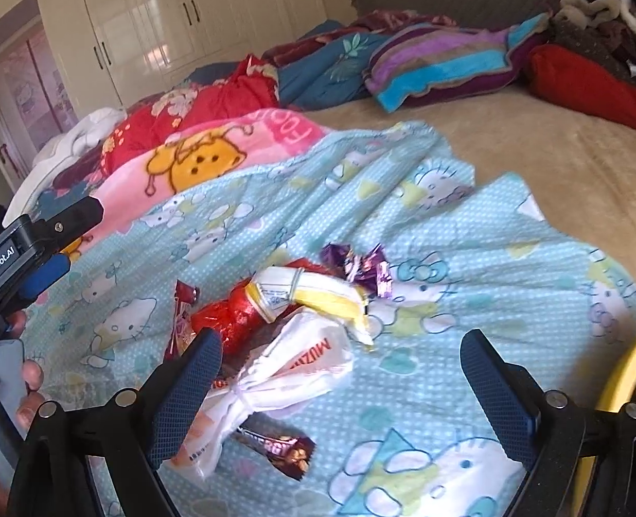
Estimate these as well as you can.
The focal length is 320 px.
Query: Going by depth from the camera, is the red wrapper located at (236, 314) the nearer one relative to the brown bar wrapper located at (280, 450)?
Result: no
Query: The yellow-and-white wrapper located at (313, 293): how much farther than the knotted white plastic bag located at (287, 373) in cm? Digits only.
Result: 3.8
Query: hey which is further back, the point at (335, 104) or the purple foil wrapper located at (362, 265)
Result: point at (335, 104)
